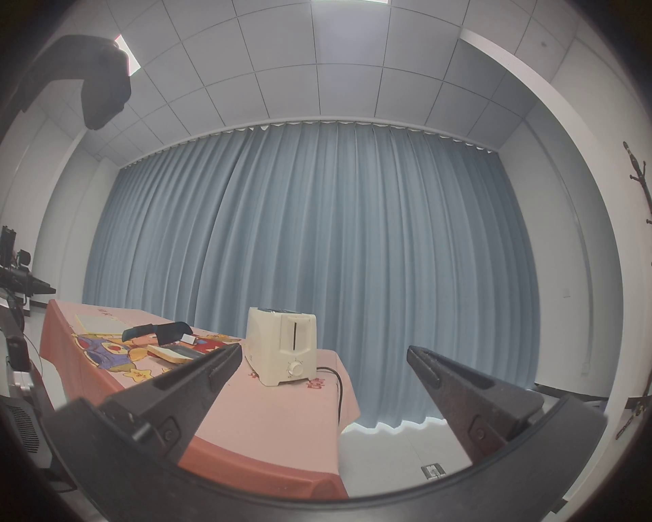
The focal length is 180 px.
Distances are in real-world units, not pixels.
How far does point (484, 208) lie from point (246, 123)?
2.789 meters

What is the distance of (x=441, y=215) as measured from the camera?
131.5 cm

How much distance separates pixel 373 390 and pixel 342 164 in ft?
6.189

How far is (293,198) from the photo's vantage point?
4.754ft

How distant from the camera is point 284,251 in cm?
132.4

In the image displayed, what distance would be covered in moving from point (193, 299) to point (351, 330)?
128.8cm

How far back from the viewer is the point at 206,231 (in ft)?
4.457

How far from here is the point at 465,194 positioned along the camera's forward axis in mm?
1341

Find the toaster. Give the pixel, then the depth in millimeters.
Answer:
[282, 345], 353 millimeters

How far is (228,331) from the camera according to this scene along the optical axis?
1.194 metres

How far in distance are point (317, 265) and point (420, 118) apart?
1.960 metres

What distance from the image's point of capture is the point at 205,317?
3.903 ft

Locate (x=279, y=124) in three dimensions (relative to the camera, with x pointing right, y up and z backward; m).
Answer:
(-0.541, 1.594, -1.707)

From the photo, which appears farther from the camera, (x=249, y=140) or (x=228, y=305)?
(x=249, y=140)

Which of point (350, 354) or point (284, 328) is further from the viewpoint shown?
point (350, 354)

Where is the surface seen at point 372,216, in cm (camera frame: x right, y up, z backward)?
(37.1, 35.1, -136.4)

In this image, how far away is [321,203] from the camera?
1433 millimetres
